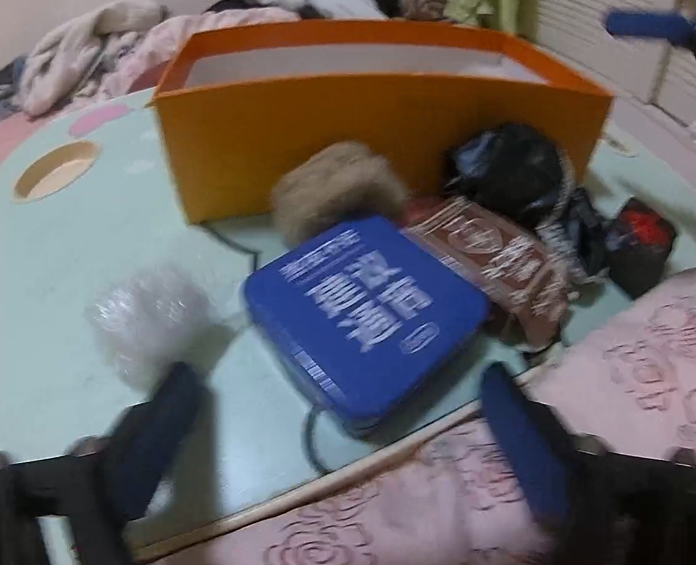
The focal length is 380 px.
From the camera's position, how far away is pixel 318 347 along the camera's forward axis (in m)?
0.11

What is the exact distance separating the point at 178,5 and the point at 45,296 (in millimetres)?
1303

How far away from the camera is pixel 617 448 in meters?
0.08

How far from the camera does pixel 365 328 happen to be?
11.1 centimetres

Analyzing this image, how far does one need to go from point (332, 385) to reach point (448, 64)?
0.25 metres

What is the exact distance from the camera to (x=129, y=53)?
82.5 centimetres

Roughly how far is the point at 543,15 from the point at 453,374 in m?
1.14

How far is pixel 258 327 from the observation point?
119 mm

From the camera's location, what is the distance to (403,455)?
0.350 feet

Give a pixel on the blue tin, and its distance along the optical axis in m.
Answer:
(364,312), 0.114 m

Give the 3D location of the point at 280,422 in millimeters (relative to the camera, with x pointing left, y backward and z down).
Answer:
(21, -113, 45)

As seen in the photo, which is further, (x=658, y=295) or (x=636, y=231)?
(x=636, y=231)

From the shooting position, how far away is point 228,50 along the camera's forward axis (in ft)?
0.68

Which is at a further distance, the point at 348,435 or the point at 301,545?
the point at 348,435

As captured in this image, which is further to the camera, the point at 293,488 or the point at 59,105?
the point at 59,105

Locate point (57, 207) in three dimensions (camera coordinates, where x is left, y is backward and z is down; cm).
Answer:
(18.0, -18.0, -4.4)

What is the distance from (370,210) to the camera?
0.14 m

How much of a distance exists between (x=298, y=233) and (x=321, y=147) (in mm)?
41
